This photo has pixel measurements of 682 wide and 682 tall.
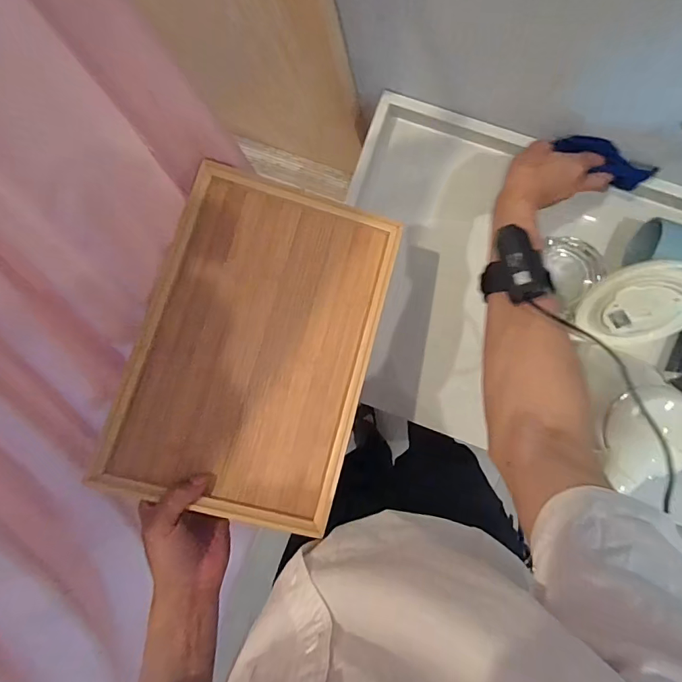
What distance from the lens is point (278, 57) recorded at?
544 mm

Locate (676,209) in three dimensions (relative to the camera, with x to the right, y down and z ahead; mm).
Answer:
(457, -181, 577)

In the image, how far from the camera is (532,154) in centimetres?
46.7

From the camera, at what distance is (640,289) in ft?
1.69

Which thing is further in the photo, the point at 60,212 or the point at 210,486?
the point at 210,486

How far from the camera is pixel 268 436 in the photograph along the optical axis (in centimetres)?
46.0

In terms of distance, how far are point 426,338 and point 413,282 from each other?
3.35 inches

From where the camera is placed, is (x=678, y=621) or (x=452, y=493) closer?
(x=678, y=621)

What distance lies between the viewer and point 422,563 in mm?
336

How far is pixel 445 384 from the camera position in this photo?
652 millimetres

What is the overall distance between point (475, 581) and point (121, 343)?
366 millimetres

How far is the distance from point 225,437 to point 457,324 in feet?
1.19

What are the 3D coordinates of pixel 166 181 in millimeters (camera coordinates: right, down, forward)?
(-160, -148, 408)

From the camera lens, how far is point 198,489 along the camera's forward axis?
42.9 cm

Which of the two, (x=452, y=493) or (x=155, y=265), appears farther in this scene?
(x=452, y=493)

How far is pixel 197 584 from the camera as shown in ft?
1.38

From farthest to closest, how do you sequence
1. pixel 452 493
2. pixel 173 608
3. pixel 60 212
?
1. pixel 452 493
2. pixel 173 608
3. pixel 60 212

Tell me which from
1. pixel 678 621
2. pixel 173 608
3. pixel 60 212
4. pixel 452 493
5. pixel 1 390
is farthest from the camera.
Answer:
pixel 452 493

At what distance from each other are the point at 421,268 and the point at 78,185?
17.45 inches

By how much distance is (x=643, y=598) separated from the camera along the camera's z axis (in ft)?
0.73

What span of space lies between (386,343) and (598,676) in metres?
0.48

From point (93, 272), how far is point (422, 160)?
44.4 centimetres

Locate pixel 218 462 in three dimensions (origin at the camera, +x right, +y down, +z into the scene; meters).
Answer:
(-0.119, 0.115, 0.448)
